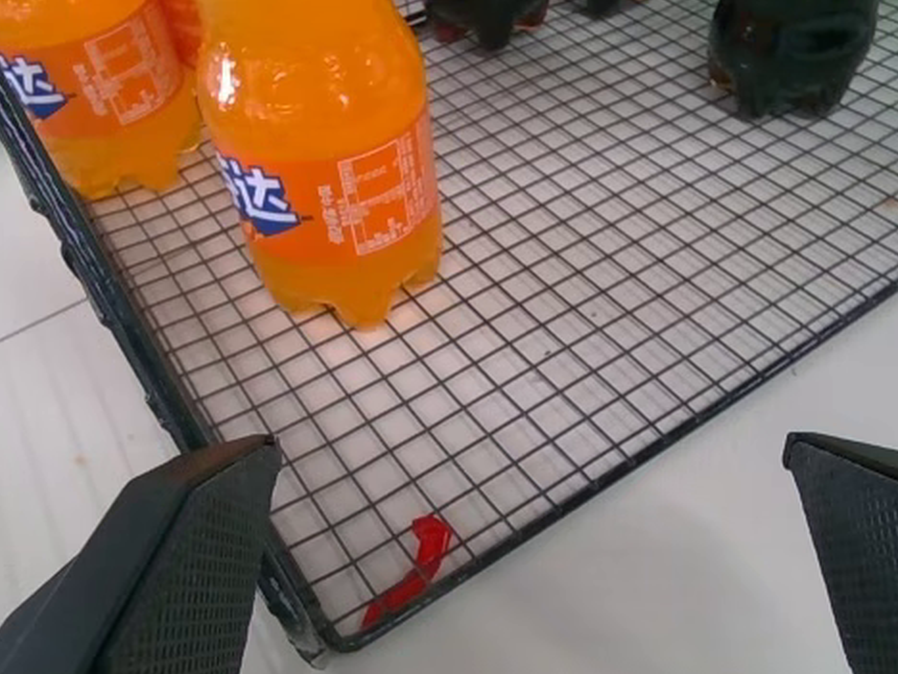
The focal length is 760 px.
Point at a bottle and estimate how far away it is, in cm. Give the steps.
Pixel: (313, 87)
Opposite edges: (211, 133), (425, 90)
Size in pixels = √((425 - 211)² + (133 - 90)²) = 218 px
Actual size ≈ 5.8 cm
Depth = focal length × actual size / size in pixels = 760 × 5.8 / 218 = 20.2 cm
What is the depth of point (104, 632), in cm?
6.0
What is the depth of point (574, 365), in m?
0.230
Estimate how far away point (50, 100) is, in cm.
25.4
